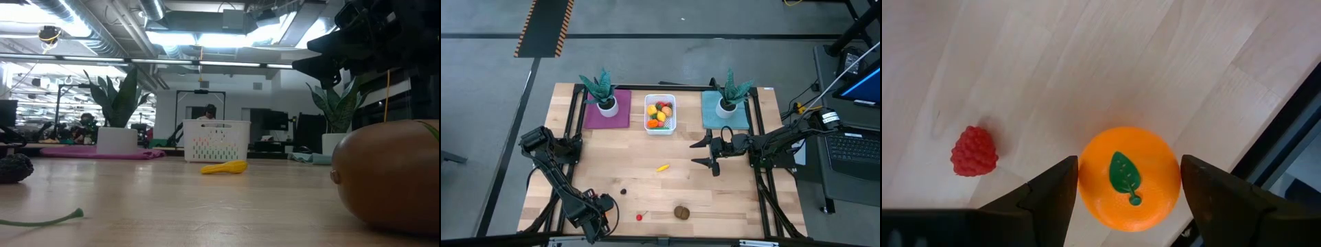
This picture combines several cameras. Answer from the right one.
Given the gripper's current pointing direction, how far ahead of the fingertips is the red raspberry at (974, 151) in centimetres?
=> 0.6cm
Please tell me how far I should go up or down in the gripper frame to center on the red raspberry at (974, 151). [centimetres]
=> 0.4cm up
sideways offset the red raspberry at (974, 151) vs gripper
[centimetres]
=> 7.7cm to the left
